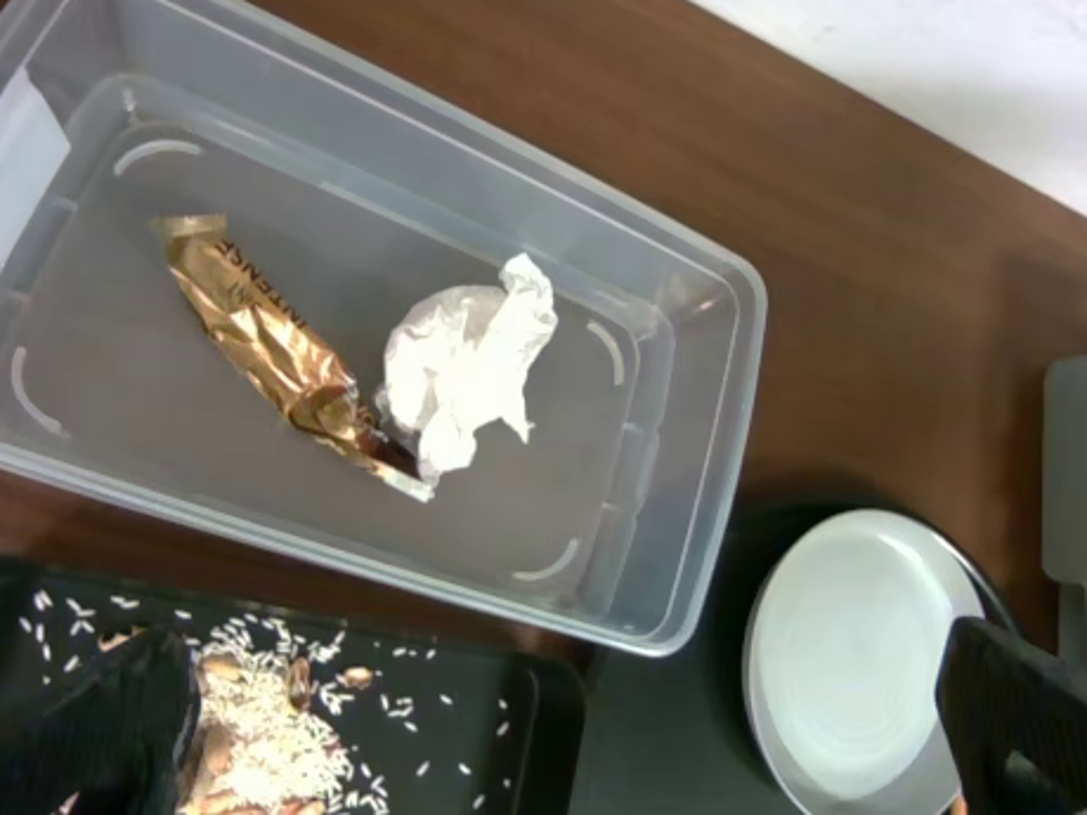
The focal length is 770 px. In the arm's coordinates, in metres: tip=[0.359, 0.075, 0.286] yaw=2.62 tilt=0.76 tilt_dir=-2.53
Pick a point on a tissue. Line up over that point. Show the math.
Tissue: at (466, 369)
Going straight down, the gripper lands at: (332, 584)
Error right in the image: about 0.048 m
Error up in the image: about 0.099 m
Image right, in the arm's axes = (cos(yaw), sin(yaw)) = (cos(2.62), sin(2.62)) = (-0.867, 0.498)
Image up, in the arm's axes = (-sin(yaw), cos(yaw)) = (-0.498, -0.867)
Move = error right * image right + error up * image up = 0.048 * (-0.867, 0.498) + 0.099 * (-0.498, -0.867) = (-0.091, -0.062) m
Target = tip + move = (0.359, 0.075) + (-0.091, -0.062) = (0.268, 0.013) m
Length of the move = sqrt((-0.091)^2 + (-0.062)^2) = 0.110 m
Lined up before the move (within 0.02 m)? 0.110 >= 0.02, so no
